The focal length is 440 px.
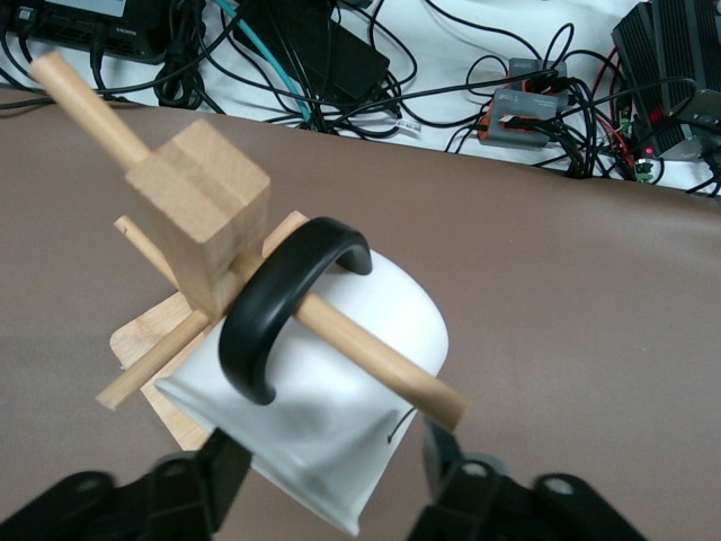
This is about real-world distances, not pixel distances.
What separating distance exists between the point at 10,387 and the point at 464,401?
1.386 feet

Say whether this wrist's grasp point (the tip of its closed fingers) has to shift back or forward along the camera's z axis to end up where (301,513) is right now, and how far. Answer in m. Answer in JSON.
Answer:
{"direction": "forward", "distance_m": 0.230}

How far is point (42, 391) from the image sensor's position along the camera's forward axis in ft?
1.226

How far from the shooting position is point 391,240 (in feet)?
1.639

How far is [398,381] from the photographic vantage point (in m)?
0.111

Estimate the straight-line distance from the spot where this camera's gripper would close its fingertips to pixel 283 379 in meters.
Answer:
0.040

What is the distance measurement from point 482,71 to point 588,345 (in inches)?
15.81

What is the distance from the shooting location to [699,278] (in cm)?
59.8

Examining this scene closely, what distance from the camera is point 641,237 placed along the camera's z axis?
59.4 centimetres

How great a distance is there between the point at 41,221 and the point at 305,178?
0.263 metres

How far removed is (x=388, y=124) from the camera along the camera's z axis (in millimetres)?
560

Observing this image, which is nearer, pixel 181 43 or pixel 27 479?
pixel 27 479

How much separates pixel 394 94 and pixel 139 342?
0.428m

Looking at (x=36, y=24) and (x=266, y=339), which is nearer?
(x=266, y=339)

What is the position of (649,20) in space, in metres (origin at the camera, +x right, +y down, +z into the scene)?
(0.428, -0.382, 0.650)

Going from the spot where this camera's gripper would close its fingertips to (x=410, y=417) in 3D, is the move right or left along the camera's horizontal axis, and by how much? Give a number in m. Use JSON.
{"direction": "right", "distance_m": 0.028}

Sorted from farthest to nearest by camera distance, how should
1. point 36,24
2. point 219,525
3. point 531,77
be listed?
1. point 531,77
2. point 36,24
3. point 219,525

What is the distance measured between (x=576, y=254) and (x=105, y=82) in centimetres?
59.9

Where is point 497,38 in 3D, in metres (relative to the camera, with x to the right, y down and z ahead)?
(0.199, -0.354, 0.648)

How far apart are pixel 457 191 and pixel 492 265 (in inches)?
4.01

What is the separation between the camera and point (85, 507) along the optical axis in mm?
97

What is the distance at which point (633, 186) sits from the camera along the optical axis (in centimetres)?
61.8

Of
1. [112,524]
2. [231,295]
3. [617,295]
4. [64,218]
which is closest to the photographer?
[112,524]

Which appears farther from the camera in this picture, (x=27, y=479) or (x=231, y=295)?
(x=27, y=479)

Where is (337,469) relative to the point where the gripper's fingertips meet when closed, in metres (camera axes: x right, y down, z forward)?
(0.001, 0.002, -0.020)

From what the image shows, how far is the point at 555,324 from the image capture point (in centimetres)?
52.1

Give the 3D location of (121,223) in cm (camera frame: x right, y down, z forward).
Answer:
(-14.7, -3.1, 26.2)
